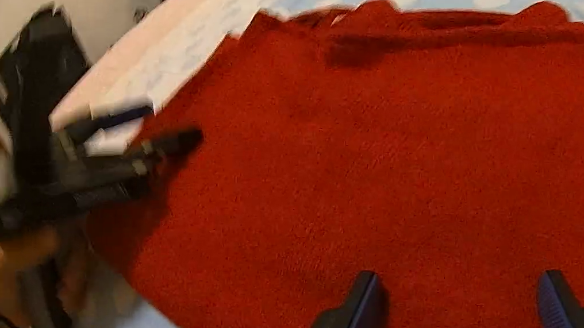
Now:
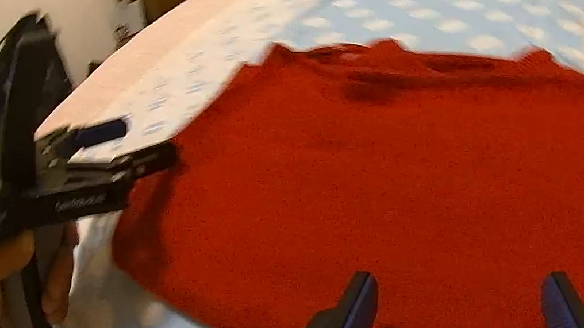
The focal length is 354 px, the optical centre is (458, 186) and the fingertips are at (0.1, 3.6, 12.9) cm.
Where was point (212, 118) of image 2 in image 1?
[194, 93]
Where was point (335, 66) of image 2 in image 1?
[318, 31]
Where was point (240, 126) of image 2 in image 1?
[221, 101]
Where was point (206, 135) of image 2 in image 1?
[188, 113]
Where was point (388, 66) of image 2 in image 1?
[376, 27]
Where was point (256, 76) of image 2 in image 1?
[236, 46]
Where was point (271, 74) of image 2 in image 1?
[251, 43]
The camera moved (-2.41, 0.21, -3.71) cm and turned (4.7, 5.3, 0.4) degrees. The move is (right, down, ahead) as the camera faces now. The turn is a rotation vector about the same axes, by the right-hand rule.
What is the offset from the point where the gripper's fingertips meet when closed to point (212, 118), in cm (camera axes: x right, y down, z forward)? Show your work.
In image 1: (194, 93)
Lens distortion: too large to triangulate
Depth by eye: about 22.9 cm
Right of the camera: about -19.7 cm
Down from the camera: about -5.5 cm
From the fingertips = (right, down, depth) - fingertips = (-19.7, -5.5, 22.9) - (0.1, 3.6, 12.9) = (-19.8, -9.1, 10.0) cm
Between the fingers? no
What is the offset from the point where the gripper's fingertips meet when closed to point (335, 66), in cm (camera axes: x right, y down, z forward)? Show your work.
In image 1: (318, 31)
Lens distortion: too large to triangulate
Depth by eye: about 28.4 cm
Right of the camera: about -10.8 cm
Down from the camera: about -10.5 cm
From the fingertips = (right, down, depth) - fingertips = (-10.8, -10.5, 28.4) - (0.1, 3.6, 12.9) = (-10.9, -14.1, 15.5) cm
Between the fingers? no
